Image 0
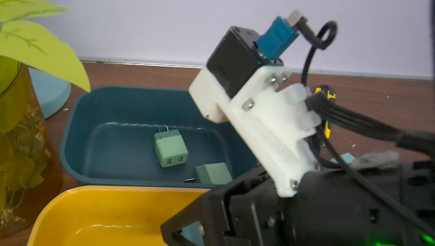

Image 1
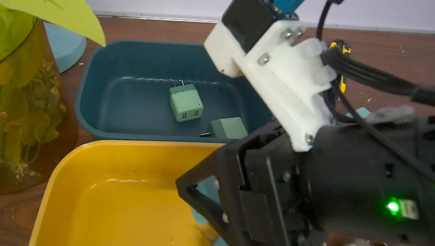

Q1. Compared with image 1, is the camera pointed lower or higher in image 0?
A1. higher

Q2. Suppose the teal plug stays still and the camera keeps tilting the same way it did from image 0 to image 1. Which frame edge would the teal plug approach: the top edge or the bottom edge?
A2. the top edge

